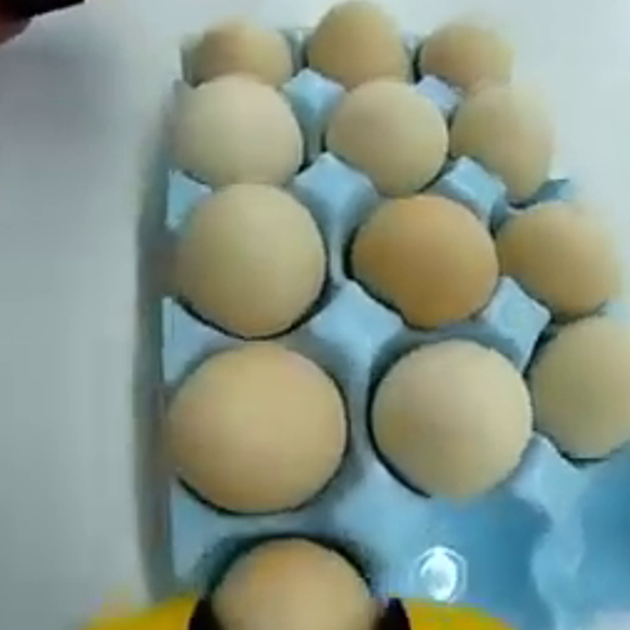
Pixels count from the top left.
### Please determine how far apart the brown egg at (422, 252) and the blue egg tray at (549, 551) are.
3.6 inches

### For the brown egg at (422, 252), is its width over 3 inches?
no

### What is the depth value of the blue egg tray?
5.1 inches

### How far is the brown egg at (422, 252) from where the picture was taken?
5.3 inches

